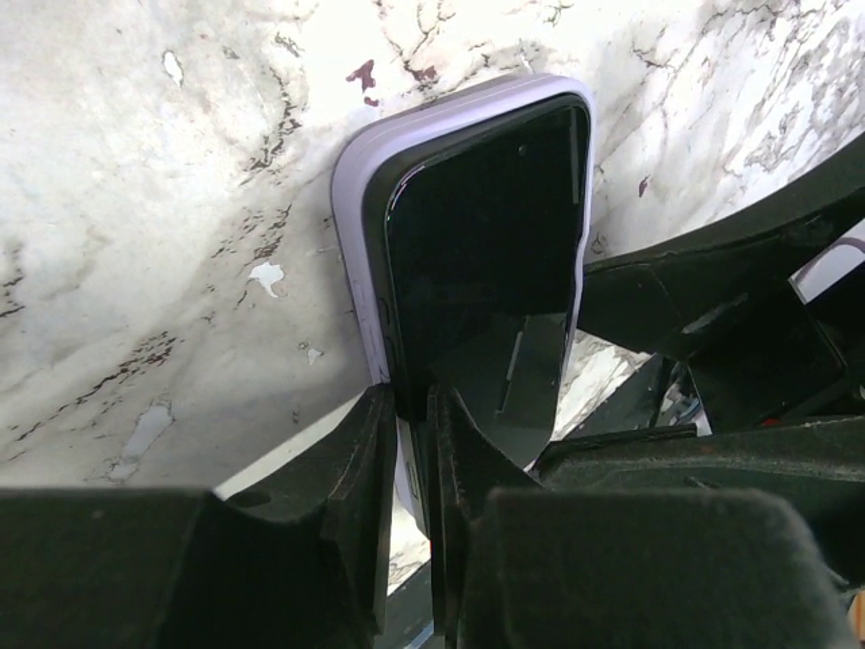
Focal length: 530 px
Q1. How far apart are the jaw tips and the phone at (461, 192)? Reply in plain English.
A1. Measured from the fingertips, the phone is 2.3 inches away.

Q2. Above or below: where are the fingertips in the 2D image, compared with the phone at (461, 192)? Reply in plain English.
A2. In the 2D image, the fingertips are below the phone at (461, 192).

